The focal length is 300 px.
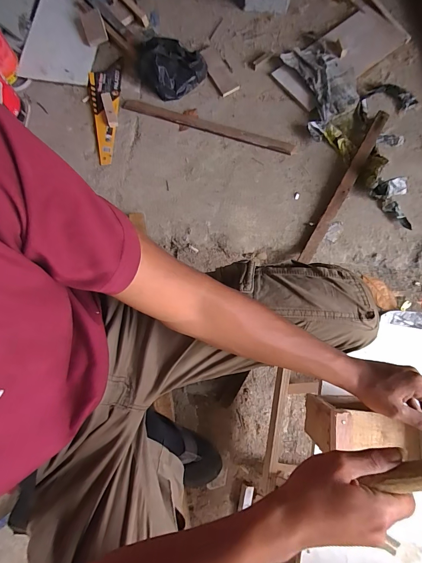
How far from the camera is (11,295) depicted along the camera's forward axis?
0.768 ft

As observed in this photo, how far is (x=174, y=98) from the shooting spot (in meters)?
0.908

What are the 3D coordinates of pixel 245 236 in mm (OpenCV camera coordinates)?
(95, -122, 824)

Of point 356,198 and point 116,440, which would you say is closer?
point 116,440

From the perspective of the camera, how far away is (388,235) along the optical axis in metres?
0.828

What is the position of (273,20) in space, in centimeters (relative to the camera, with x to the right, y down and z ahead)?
(20.0, -83.5, 96.6)

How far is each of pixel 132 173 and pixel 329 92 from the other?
629mm

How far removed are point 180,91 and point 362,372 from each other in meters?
0.901

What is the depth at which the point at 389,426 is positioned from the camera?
40.3cm

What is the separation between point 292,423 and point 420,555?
319 mm

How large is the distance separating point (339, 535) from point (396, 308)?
68.9cm

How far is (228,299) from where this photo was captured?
34.3 cm

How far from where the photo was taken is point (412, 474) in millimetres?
282

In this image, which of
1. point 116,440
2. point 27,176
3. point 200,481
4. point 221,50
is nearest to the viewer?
point 27,176

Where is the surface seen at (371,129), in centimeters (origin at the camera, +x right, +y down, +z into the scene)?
(45.4, -42.8, 85.4)

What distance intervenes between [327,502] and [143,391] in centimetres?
27.4

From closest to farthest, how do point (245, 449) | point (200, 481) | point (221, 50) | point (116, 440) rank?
point (116, 440), point (200, 481), point (245, 449), point (221, 50)

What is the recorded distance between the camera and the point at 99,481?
0.398 metres

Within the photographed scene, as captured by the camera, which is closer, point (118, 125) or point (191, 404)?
point (191, 404)

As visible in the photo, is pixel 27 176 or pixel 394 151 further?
pixel 394 151

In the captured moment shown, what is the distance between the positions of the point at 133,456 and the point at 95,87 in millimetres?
990

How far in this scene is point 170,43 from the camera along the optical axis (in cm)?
89.9

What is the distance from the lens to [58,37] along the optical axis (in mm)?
953
